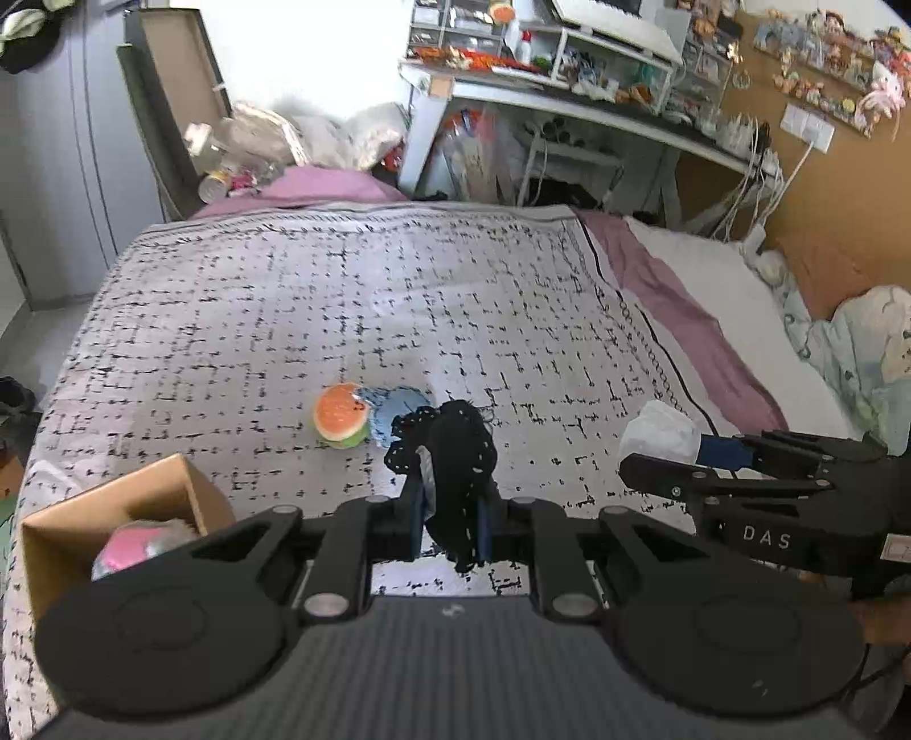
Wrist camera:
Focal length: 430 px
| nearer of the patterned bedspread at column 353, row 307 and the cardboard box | cardboard box |
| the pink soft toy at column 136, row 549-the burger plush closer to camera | pink soft toy |
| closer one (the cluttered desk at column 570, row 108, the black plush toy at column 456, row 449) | black plush toy |
